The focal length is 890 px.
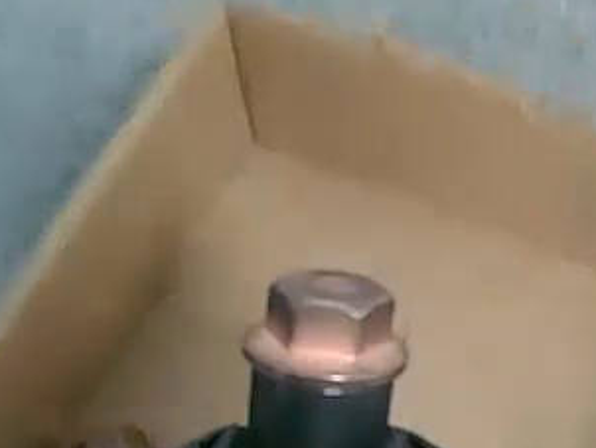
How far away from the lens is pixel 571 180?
0.197 metres

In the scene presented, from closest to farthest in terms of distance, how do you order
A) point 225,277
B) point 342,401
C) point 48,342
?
point 342,401 → point 48,342 → point 225,277

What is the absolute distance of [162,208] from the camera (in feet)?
0.675

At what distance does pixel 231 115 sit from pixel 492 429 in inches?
3.84

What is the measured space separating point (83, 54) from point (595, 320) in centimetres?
16.1

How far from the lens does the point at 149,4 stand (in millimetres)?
275

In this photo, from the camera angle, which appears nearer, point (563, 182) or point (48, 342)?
point (48, 342)

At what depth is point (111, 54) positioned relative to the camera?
265 millimetres

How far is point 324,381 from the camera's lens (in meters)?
0.103

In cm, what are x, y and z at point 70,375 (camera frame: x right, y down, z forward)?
(-4.8, 3.2, 19.1)

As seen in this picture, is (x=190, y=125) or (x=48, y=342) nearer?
(x=48, y=342)

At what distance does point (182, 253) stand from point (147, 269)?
0.016m

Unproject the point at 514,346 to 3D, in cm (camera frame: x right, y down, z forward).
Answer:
(5.2, 2.9, 20.8)

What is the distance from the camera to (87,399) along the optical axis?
0.665ft

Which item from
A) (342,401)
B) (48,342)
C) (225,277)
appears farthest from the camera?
(225,277)

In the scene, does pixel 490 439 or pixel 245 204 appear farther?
pixel 245 204

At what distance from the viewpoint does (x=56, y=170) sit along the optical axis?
0.244 meters

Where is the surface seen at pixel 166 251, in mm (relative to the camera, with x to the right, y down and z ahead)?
(-31, 7, 215)

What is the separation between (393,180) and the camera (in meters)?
0.227

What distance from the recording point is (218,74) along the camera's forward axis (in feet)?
0.685

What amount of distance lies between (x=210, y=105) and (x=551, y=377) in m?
0.102

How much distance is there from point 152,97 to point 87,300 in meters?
0.045

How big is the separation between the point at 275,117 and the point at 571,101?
86 millimetres
